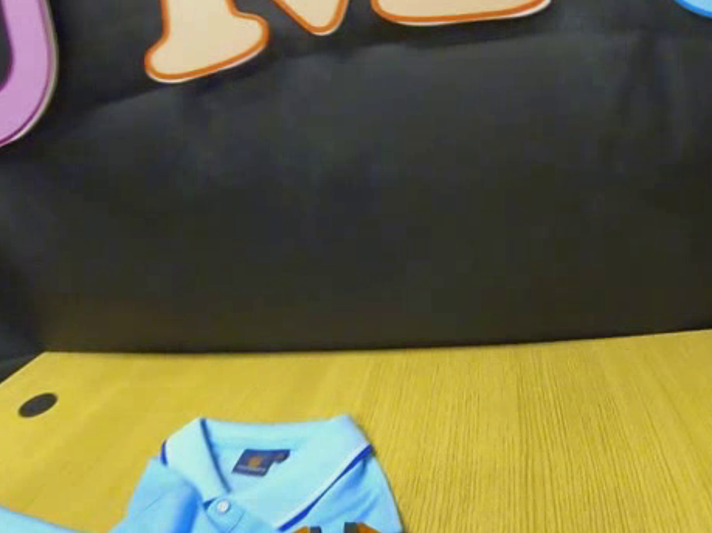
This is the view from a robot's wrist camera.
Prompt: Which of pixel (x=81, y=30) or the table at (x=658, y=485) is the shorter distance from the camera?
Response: Going with the table at (x=658, y=485).

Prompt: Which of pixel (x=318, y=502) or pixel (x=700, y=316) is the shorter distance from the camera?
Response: Going with pixel (x=318, y=502).

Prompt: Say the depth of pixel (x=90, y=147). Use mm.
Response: Estimated at 450 mm.

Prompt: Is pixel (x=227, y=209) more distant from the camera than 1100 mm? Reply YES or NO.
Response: NO.

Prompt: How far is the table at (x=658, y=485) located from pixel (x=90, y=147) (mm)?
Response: 600 mm or so.

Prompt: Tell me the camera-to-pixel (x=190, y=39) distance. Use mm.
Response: I'd say 398 mm.

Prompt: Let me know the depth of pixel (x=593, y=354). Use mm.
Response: The depth is 436 mm.

